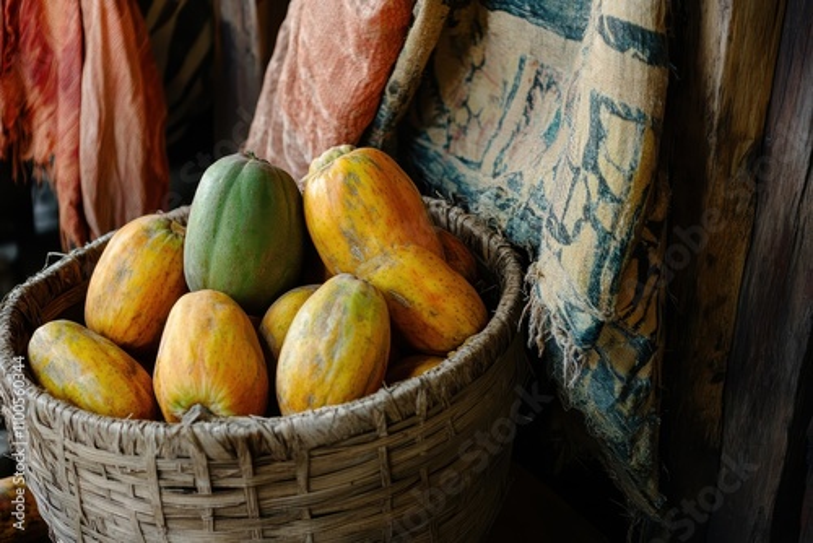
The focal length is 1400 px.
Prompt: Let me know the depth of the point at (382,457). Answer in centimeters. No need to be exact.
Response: 129 centimeters.

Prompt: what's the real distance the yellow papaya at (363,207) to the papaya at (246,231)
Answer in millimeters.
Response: 123 millimeters.

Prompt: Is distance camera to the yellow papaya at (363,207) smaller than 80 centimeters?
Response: No.

